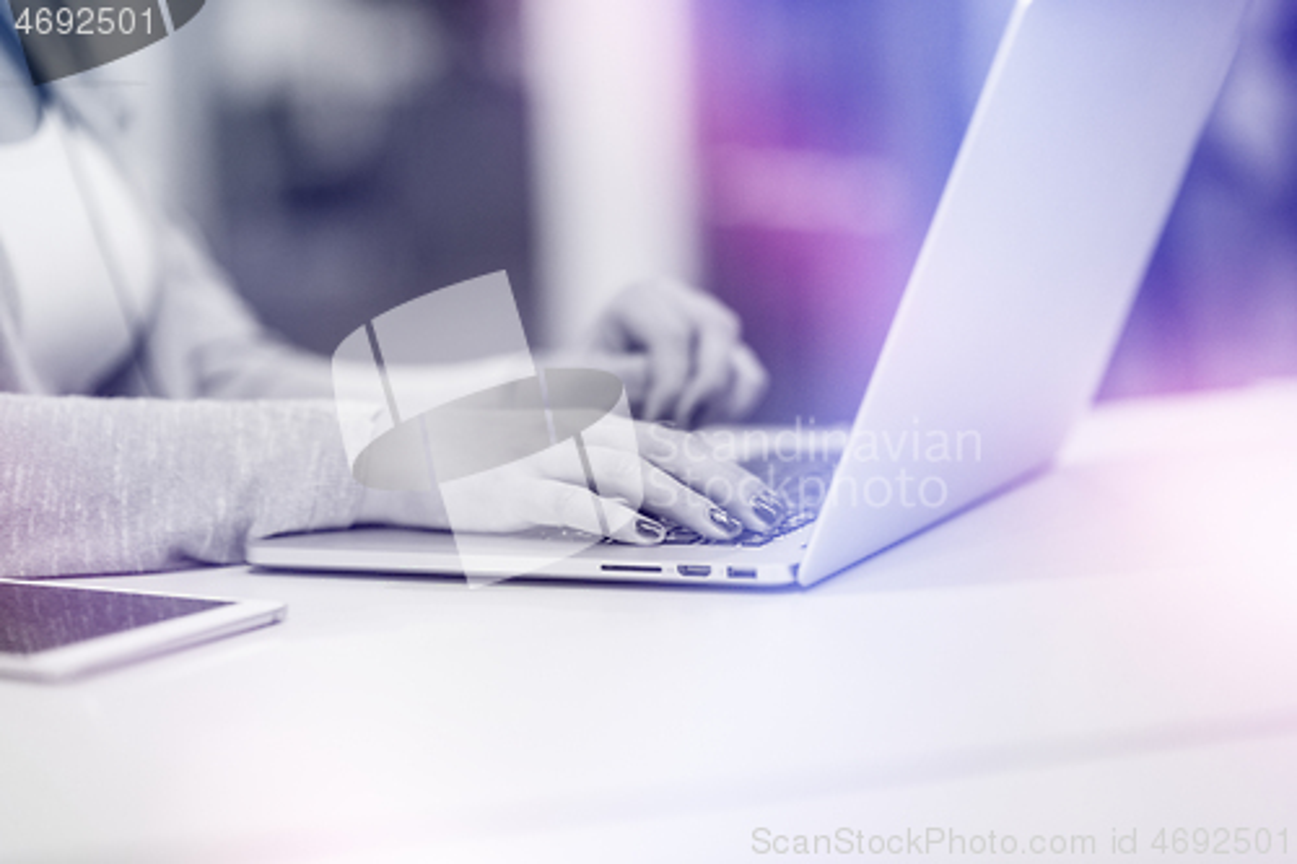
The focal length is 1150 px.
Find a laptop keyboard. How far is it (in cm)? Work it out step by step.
Pixel: (774, 476)
Endpoints: (520, 535), (828, 483)
Span in pixels = √((828 - 520)² + (535 - 483)²) = 312 px
Real span ≈ 12.5 cm
Depth = focal length · real span / span in pixels = 1150 · 12.5 / 312 = 46.1 cm
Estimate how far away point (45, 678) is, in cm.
27.5
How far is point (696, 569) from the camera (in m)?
0.357
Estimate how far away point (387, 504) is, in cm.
43.0
